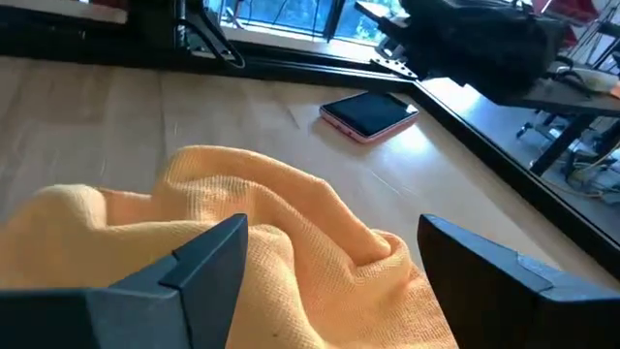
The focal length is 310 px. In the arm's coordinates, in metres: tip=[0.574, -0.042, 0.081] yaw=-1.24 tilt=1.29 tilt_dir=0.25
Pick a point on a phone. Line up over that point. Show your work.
Phone: pixel (369, 114)
Spot straight below the gripper: (285, 345)
Error right in the image ≈ 0.079 m
Error up in the image ≈ 0.265 m
Image right, in the arm's axes = (cos(yaw), sin(yaw)) = (cos(-1.24), sin(-1.24)) = (0.325, -0.946)
Image up, in the arm's axes = (-sin(yaw), cos(yaw)) = (0.946, 0.325)
Move = error right × image right + error up × image up = 0.079 × (0.325, -0.946) + 0.265 × (0.946, 0.325) = (0.276, 0.011) m
Goal = tip + move = (0.574, -0.042) + (0.276, 0.011) = (0.850, -0.031) m
Length of the move = √(0.276² + 0.011²) = 0.276 m
Lined up already (within 0.02 m)? 0.276 ≥ 0.02, so no
